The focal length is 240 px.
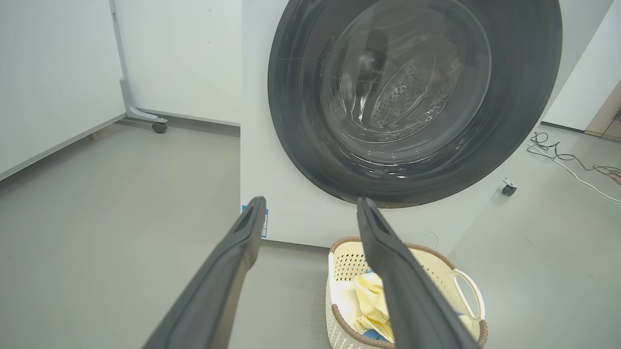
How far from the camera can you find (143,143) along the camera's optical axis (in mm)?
1014

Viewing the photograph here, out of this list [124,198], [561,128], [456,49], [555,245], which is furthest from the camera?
[561,128]

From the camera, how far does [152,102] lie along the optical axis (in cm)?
109.5

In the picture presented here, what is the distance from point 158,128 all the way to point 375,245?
4.170ft

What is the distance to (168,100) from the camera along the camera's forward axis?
3.587ft

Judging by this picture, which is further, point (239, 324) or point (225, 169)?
point (225, 169)

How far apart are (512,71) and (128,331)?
2.704 feet

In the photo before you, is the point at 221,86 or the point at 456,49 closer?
the point at 456,49

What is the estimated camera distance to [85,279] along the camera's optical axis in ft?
1.64

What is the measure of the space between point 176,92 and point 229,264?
1.21m

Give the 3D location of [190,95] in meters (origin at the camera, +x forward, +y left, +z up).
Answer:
(1.080, 0.540, 0.339)

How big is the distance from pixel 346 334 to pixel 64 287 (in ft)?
1.92

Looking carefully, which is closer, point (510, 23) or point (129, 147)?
point (510, 23)

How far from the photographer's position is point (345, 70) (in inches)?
16.88

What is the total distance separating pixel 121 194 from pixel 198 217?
0.892 feet

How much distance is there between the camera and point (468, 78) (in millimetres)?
414

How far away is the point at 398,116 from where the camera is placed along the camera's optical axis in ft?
1.60

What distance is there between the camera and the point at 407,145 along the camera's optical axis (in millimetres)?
505

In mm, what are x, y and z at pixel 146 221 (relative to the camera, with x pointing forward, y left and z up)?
(661, 456, -145)

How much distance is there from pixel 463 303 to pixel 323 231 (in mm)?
325

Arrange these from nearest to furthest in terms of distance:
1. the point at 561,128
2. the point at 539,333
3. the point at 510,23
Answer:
the point at 510,23
the point at 539,333
the point at 561,128

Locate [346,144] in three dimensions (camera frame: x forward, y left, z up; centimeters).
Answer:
(49.2, -7.6, 5.2)

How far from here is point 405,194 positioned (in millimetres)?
494
